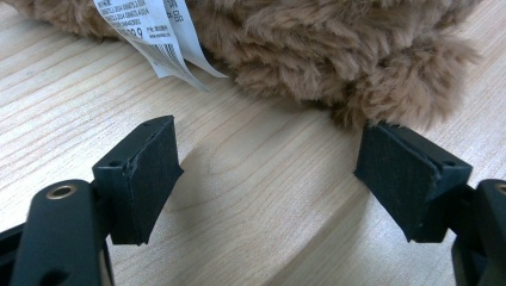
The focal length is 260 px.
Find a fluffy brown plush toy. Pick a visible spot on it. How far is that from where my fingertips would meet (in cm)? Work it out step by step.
Where the fingertips would meet: pixel (264, 131), depth ≈ 10.8 cm
Fluffy brown plush toy: pixel (334, 54), depth ≈ 7.8 cm
Forward = object depth - fingertip depth = 7.8 - 10.8 = -3.0 cm
Right of the fingertips ≈ 2.0 cm
Down from the fingertips ≈ -2.2 cm
Straight-line distance = √(forward² + right² + down²) = √((-3.0)² + 2.0² + (-2.2)²) = 4.2 cm
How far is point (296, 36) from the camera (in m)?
0.075
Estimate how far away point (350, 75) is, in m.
0.083
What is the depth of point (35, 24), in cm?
13.4
